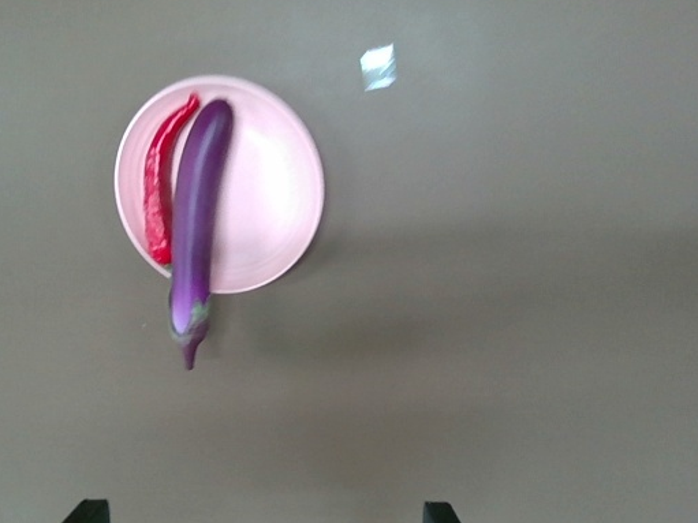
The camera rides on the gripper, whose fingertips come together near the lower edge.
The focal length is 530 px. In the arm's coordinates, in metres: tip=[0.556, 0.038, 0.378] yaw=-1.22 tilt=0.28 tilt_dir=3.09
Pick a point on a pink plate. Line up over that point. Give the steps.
Pink plate: pixel (269, 185)
Spot straight below the gripper: (334, 244)
Offset right in the image ≈ -0.061 m
Offset up in the image ≈ 0.057 m
Image right, in the arm's axes = (cos(yaw), sin(yaw)) = (cos(-1.22), sin(-1.22)) = (0.344, -0.939)
Image up, in the arm's axes = (-sin(yaw), cos(yaw)) = (0.939, 0.344)
Move = offset right · image right + offset up · image up = -0.061 · (0.344, -0.939) + 0.057 · (0.939, 0.344) = (0.033, 0.077) m
New position = tip + move = (0.556, 0.038) + (0.033, 0.077) = (0.589, 0.115) m
Length of the move = √(0.033² + 0.077²) = 0.084 m
Lined up already (within 0.02 m)? 0.084 ≥ 0.02, so no
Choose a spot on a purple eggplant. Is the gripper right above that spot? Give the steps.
Purple eggplant: pixel (197, 206)
Spot straight below the gripper: (334, 244)
Offset right in the image ≈ -0.121 m
Offset up in the image ≈ 0.043 m
Image right, in the arm's axes = (cos(yaw), sin(yaw)) = (cos(-1.22), sin(-1.22)) = (0.344, -0.939)
Image up, in the arm's axes = (-sin(yaw), cos(yaw)) = (0.939, 0.344)
Move = offset right · image right + offset up · image up = -0.121 · (0.344, -0.939) + 0.043 · (0.939, 0.344) = (-0.001, 0.128) m
New position = tip + move = (0.556, 0.038) + (-0.001, 0.128) = (0.555, 0.166) m
Length of the move = √((-0.001)² + 0.128²) = 0.128 m
Lined up (within 0.02 m)? 0.128 ≥ 0.02, so no
